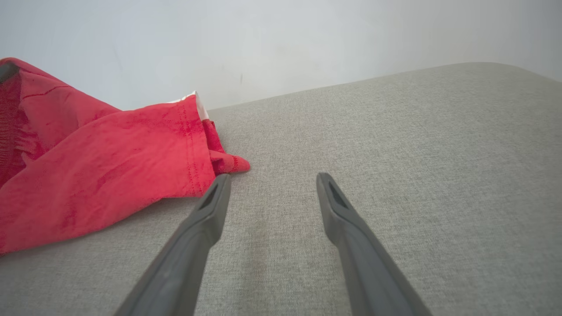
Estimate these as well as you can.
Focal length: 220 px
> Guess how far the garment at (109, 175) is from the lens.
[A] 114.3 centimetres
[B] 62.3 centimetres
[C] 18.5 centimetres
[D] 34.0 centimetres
C
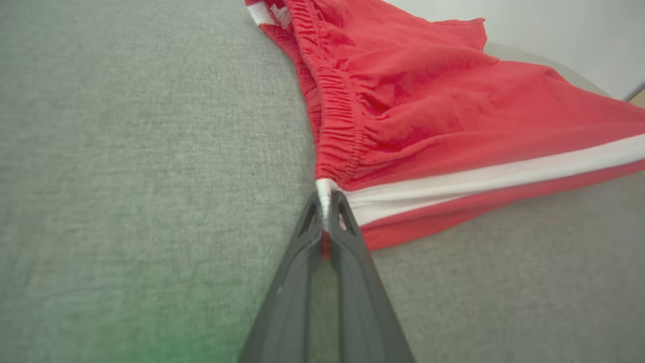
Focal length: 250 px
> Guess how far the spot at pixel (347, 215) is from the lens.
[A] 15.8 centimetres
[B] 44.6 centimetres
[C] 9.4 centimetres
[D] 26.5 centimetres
C
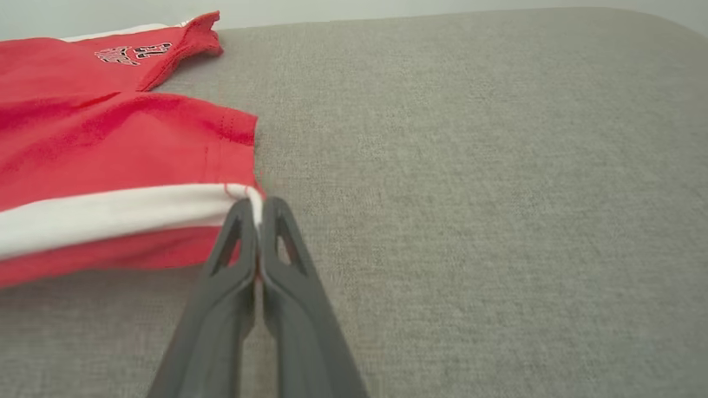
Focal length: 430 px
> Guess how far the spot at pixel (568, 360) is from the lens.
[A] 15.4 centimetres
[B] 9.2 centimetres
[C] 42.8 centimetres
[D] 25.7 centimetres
A
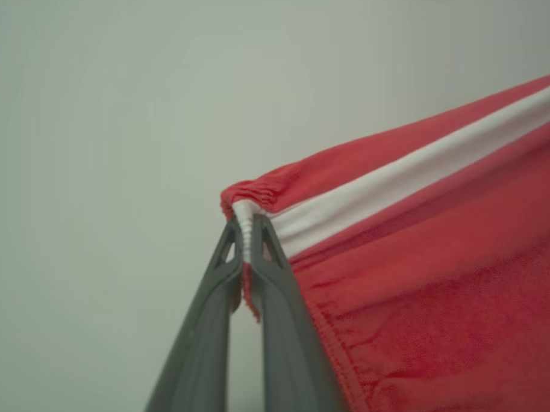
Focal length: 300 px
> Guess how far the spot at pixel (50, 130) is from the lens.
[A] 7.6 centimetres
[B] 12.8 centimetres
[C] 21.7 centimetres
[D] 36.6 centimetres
D
